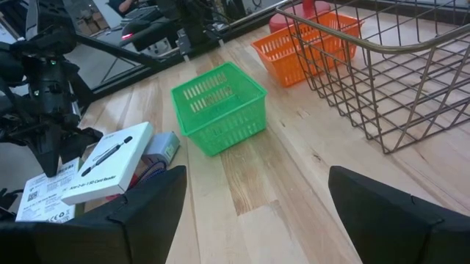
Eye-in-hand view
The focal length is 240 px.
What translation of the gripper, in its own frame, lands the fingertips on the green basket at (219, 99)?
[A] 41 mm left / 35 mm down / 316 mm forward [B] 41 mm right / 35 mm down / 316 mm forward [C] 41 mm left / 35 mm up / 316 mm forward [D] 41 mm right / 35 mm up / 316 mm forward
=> A
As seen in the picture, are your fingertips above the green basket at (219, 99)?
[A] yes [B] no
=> B
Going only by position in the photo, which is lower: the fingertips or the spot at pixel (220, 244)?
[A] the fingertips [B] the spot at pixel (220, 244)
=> B
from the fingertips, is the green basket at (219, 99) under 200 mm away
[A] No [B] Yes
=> A
